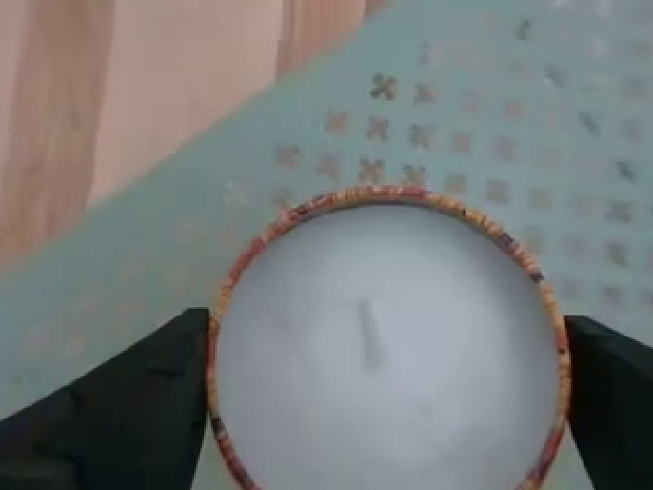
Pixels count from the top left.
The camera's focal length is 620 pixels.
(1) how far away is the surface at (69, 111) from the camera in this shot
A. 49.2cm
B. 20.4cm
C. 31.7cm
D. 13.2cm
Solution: C
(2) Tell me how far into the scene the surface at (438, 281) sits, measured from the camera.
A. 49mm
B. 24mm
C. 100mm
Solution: C
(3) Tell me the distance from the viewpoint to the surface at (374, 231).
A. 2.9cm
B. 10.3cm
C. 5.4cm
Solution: B
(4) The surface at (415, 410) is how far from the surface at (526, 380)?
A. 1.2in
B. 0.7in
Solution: B
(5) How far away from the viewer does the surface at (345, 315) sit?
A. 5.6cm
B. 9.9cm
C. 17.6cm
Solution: B
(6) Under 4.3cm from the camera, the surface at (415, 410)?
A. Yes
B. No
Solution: B
